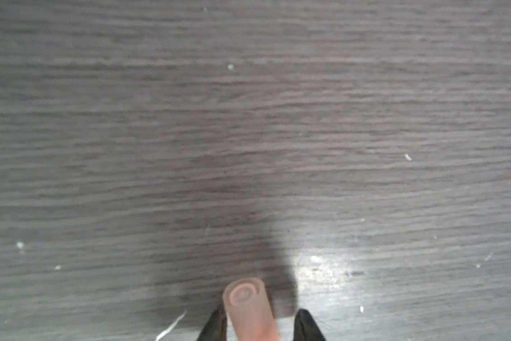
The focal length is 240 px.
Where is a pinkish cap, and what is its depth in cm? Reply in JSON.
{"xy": [253, 332], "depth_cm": 8.4}
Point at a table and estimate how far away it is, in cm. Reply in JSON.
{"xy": [91, 132], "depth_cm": 7.3}
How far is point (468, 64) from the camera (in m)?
0.08
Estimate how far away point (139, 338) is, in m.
0.09
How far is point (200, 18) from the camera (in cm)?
6.9
